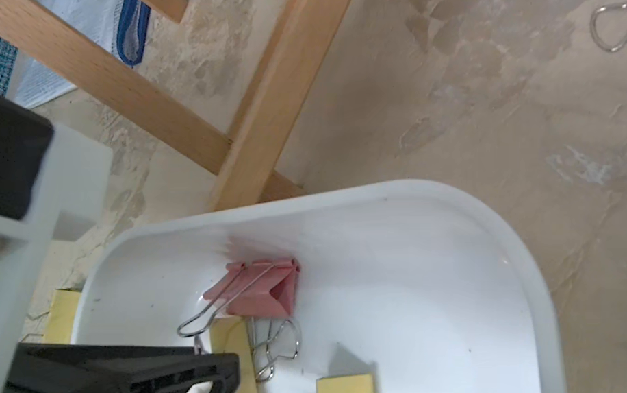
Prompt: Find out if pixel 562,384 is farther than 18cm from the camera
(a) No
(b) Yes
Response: a

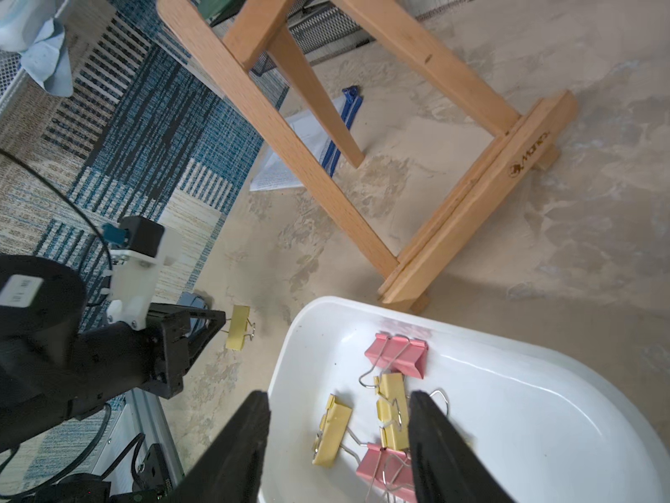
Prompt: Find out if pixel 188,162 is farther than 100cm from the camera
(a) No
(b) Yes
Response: a

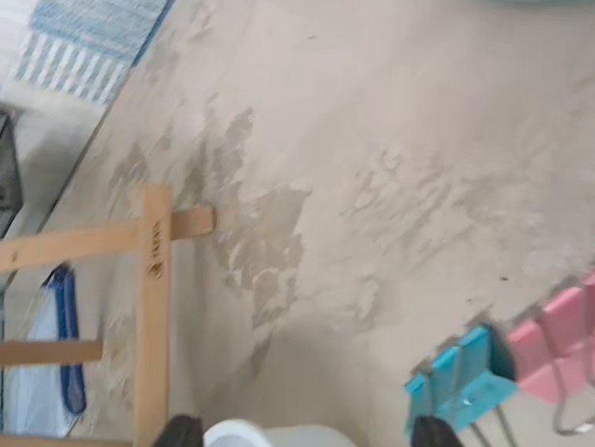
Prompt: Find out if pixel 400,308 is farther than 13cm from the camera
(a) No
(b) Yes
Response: b

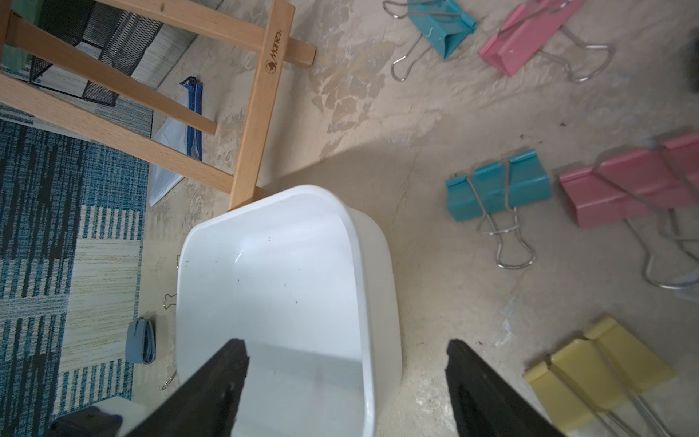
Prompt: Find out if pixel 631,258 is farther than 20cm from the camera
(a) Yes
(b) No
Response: b

